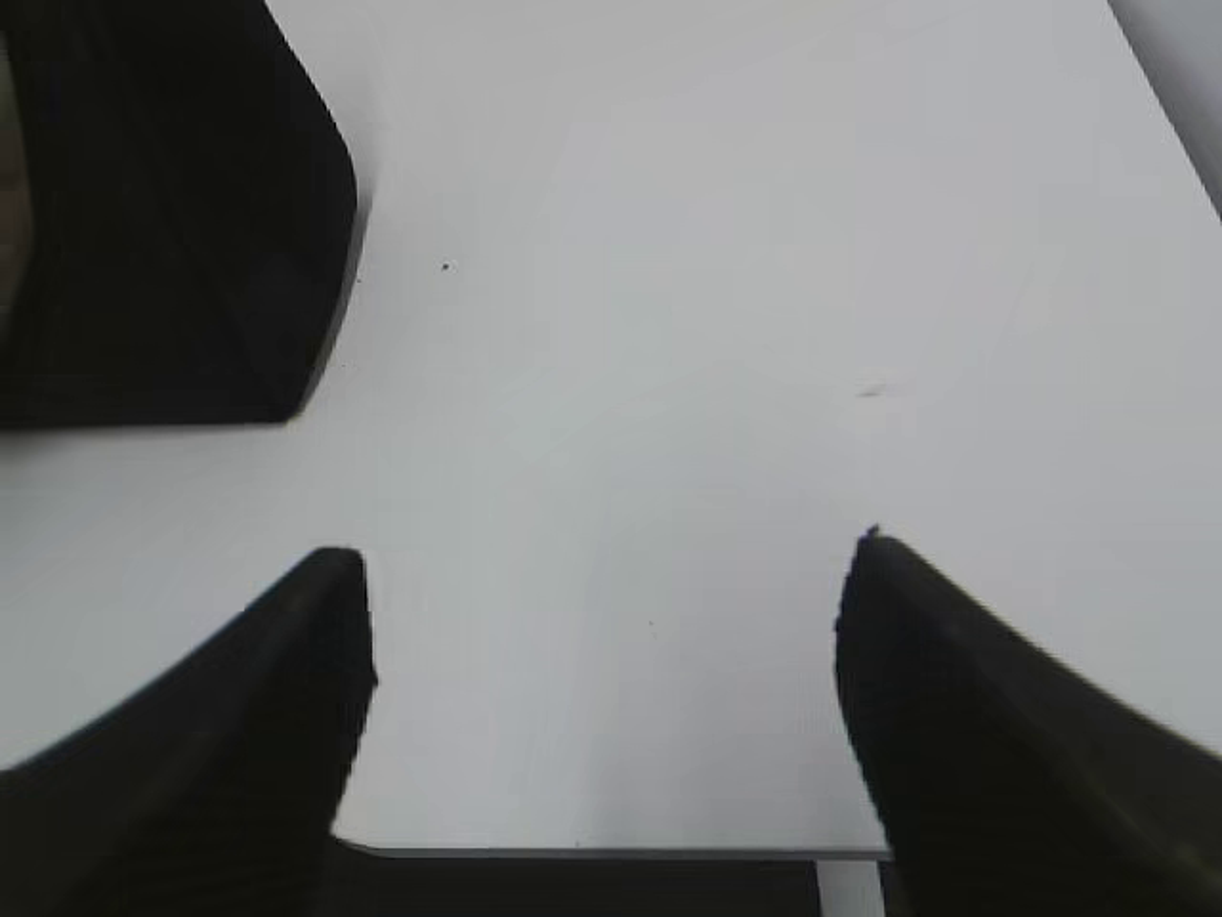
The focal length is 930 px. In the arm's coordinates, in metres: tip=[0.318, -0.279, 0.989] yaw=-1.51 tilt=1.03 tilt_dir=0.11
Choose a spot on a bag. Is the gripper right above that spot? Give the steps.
Bag: pixel (161, 209)
Going straight down, the gripper lands at: (650, 895)
Error right in the image ≈ -0.164 m
Error up in the image ≈ 0.208 m
Image right, in the arm's axes = (cos(yaw), sin(yaw)) = (cos(-1.51), sin(-1.51)) = (0.061, -0.998)
Image up, in the arm's axes = (-sin(yaw), cos(yaw)) = (0.998, 0.061)
Move = error right * image right + error up * image up = -0.164 * (0.061, -0.998) + 0.208 * (0.998, 0.061) = (0.198, 0.176) m
Goal = tip + move = (0.318, -0.279) + (0.198, 0.176) = (0.516, -0.103) m
Length of the move = sqrt(0.198^2 + 0.176^2) = 0.265 m
Lined up (within 0.02 m)? 0.265 >= 0.02, so no
